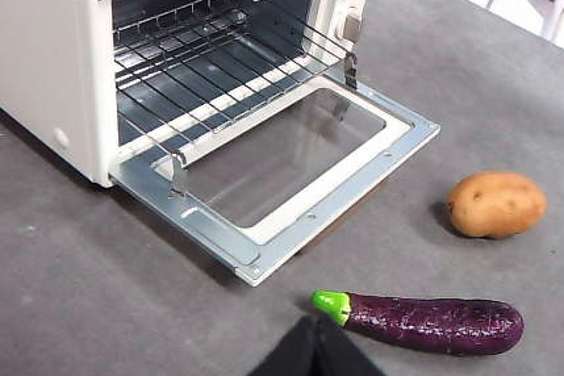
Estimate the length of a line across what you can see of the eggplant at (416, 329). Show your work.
Physical size: about 3.9 cm
Opposite edges: (415, 349), (418, 299)
Size in pixels = sqrt((418 - 415)^2 + (349 - 299)^2) = 50 px
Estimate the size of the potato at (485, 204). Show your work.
Physical size: about 9.1 cm
Opposite edges: (447, 204), (546, 204)
Size in pixels = 546 - 447 = 99 px
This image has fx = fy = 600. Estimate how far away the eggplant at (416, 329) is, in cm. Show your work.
Distance = focal length * physical size / size in pixels = 600 * 3.9 / 50 = 46.8 cm
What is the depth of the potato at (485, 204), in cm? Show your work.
Distance = focal length * physical size / size in pixels = 600 * 9.1 / 99 = 55.2 cm
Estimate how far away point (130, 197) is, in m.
0.53
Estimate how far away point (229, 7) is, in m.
0.70
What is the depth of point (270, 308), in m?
0.47
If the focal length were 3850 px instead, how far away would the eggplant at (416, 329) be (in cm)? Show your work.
Distance = focal length * physical size / size in pixels = 3850 * 3.9 / 50 = 300.3 cm
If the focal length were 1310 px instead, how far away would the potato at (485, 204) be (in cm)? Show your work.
Distance = focal length * physical size / size in pixels = 1310 * 9.1 / 99 = 120.4 cm
